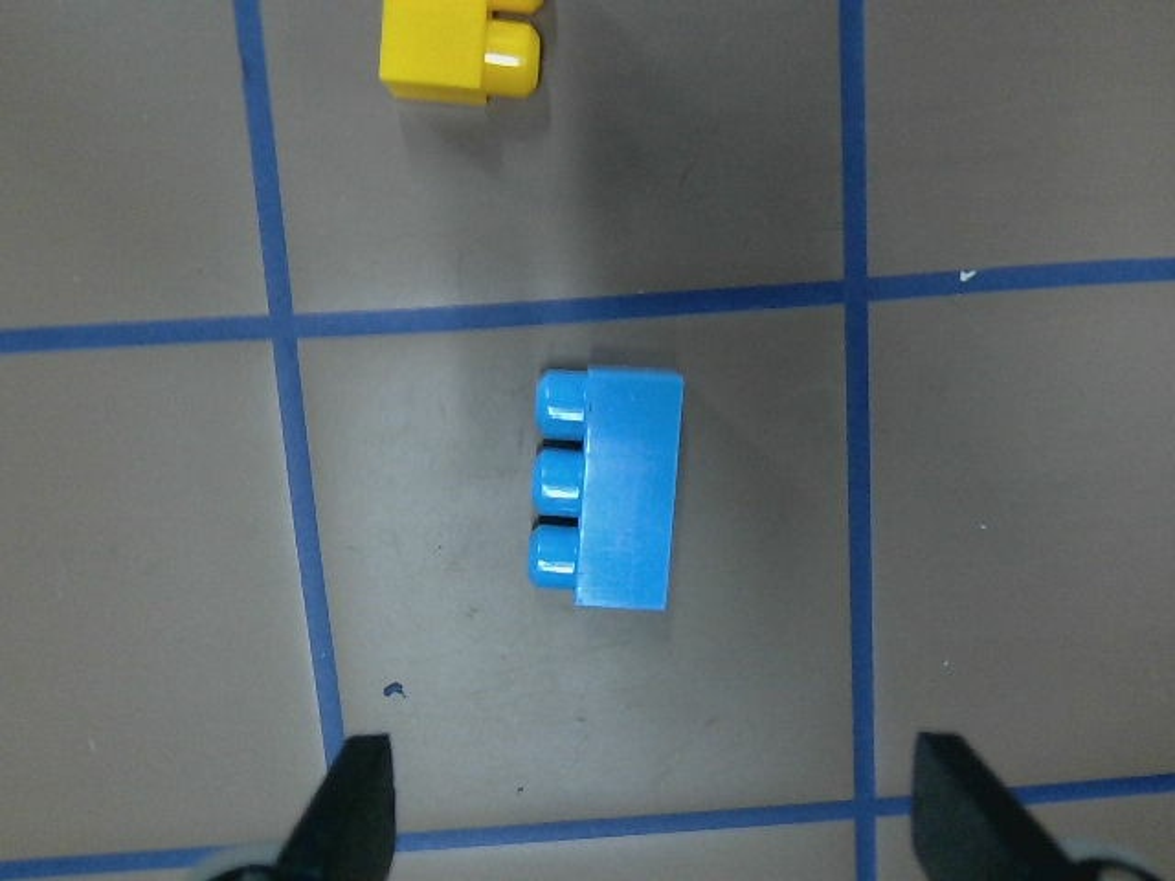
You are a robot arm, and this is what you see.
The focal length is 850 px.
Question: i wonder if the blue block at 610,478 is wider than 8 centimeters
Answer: no

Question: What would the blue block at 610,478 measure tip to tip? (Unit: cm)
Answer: 9.6 centimeters

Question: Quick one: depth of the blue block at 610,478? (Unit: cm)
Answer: 33.6 centimeters

